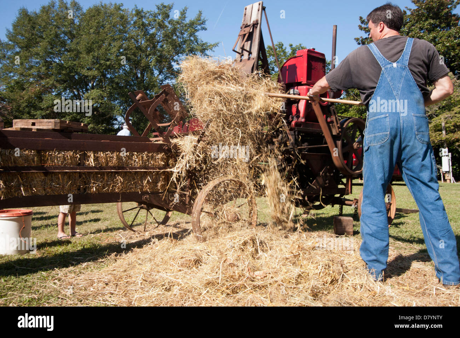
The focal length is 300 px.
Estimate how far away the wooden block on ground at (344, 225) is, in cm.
473.0
